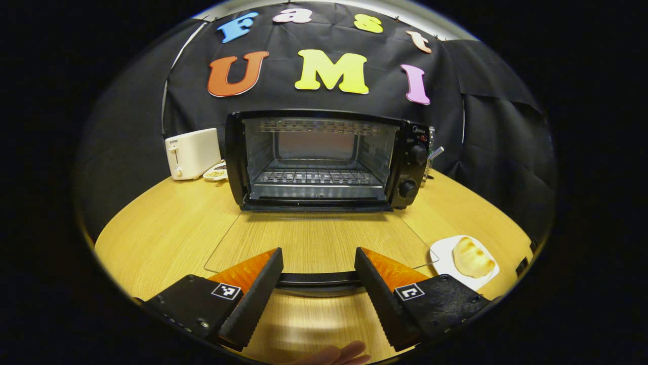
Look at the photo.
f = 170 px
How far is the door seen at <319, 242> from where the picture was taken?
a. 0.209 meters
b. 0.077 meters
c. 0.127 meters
a
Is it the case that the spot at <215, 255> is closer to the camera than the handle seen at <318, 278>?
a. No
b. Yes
a
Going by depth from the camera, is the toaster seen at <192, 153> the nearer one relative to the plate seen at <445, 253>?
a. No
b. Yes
a
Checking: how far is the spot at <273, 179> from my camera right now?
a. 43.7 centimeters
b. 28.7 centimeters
b
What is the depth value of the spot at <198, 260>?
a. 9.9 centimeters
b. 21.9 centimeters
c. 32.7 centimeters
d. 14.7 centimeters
d
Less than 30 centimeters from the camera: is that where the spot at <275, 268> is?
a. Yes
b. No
a
